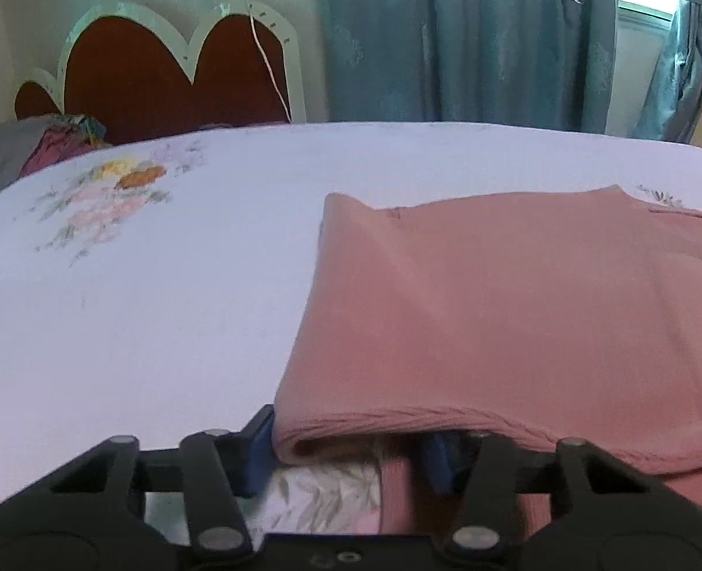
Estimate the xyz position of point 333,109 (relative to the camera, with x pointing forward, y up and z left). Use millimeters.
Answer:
(1282, 552, 55)

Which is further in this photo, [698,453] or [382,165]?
[382,165]

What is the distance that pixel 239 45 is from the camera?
3.926 feet

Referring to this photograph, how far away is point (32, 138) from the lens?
1112mm

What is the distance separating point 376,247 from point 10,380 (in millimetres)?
216

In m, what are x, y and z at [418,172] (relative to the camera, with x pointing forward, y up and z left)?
(0.353, 0.095, -0.056)

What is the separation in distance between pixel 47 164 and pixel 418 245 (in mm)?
1402

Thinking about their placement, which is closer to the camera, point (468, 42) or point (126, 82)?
point (468, 42)

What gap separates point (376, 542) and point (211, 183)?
0.369 meters

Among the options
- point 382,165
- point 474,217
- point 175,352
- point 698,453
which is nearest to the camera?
point 698,453

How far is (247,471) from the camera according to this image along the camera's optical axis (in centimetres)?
10.9

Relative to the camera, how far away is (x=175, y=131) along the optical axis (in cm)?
138.7

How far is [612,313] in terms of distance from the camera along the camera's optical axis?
0.178 metres

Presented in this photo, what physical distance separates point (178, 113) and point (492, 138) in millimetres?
1275

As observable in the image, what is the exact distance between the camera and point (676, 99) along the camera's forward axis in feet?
3.070

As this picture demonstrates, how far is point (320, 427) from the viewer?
4.95 inches

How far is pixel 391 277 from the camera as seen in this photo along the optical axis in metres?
0.201

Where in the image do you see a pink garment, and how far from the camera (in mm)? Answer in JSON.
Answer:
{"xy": [534, 314], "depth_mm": 183}

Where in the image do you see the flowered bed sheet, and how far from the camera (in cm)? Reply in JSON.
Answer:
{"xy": [128, 296], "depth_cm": 24.0}
